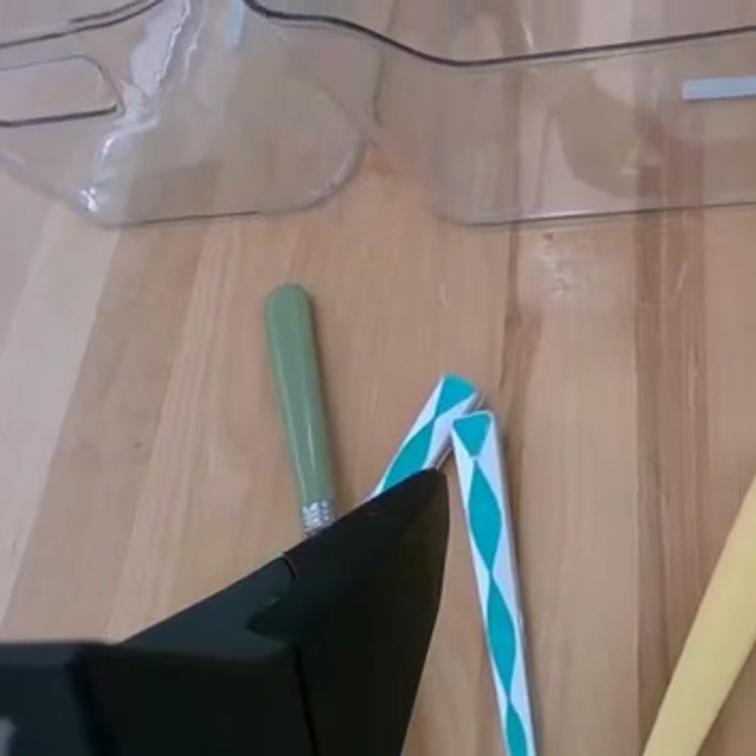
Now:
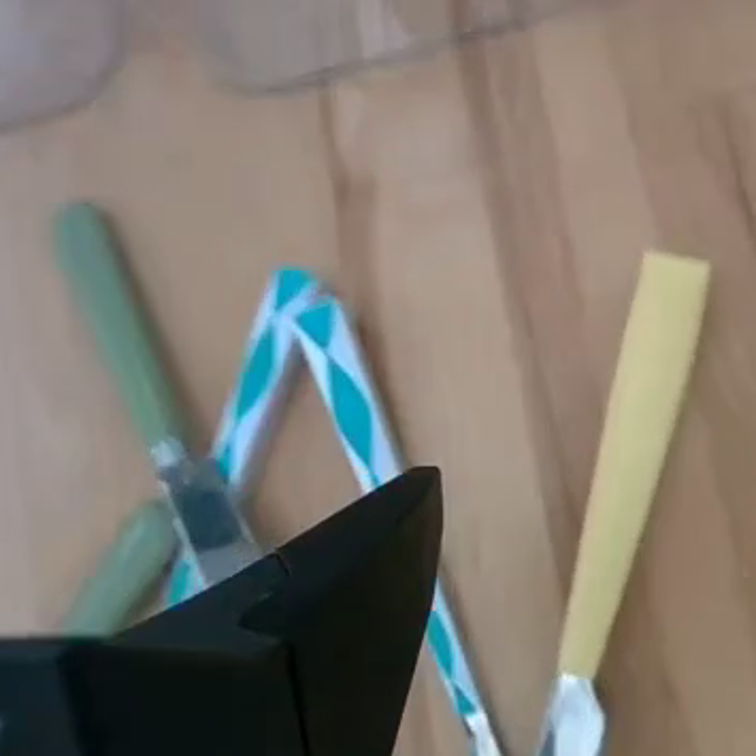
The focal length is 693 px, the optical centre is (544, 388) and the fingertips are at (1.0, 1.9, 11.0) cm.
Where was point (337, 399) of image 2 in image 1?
[474, 502]
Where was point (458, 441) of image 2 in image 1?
[574, 562]
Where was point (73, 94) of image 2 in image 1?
[307, 197]
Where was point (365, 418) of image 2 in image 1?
[495, 525]
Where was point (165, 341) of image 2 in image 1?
[336, 417]
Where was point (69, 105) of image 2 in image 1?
[301, 205]
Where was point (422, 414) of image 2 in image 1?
[546, 533]
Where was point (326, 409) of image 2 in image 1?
[462, 510]
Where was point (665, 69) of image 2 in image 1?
out of view
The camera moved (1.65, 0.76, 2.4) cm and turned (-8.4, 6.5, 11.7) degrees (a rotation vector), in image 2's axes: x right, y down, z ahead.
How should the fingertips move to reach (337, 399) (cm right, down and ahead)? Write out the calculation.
Same point in image 1: (474, 502)
Lens distortion: small
With the camera's turn undone = (474, 502) rotated by (8.4, -6.5, -11.7) degrees = (410, 421)
Parallax in x = 410 - 337 = 73 px
Pixels from centre = 410 - 544 = -134 px
Depth = (focal length * move right - pixels from centre * move ahead) / parallax = (693 * 1.65 - (-134) * 2.4) / 73 = (1143.45 - (-321.6)) / 73 = 1465.05 / 73 = 20.1 cm
Right of the camera = (x - centre x) * depth / focal length = (337 - 544) * 20.1 / 693 = -6.0 cm
Down from the camera = (y - centre y) * depth / focal length = (399 - 388) * 20.1 / 693 = 0.3 cm
Offset = (right, down, depth) - fingertips = (-6.0, 0.3, 20.1) - (1.0, 1.9, 11.0) = (-7.0, -1.6, 9.1) cm
Between the fingers? no
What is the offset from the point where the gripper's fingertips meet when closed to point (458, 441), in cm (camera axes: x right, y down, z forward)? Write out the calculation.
Same point in image 1: (574, 562)
Lens distortion: small
With the camera's turn undone = (574, 562) rotated by (8.4, -6.5, -11.7) degrees = (520, 456)
Parallax in x = 520 - 458 = 62 px
Pixels from centre = 520 - 544 = -24 px
Depth = (focal length * move right - pixels from centre * move ahead) / parallax = (693 * 1.65 - (-24) * 2.4) / 62 = (1143.45 - (-57.6)) / 62 = 1201.05 / 62 = 19.4 cm
Right of the camera = (x - centre x) * depth / focal length = (458 - 544) * 19.4 / 693 = -2.4 cm
Down from the camera = (y - centre y) * depth / focal length = (441 - 388) * 19.4 / 693 = 1.5 cm
Offset = (right, down, depth) - fingertips = (-2.4, 1.5, 19.4) - (1.0, 1.9, 11.0) = (-3.4, -0.4, 8.4) cm
Between the fingers? no
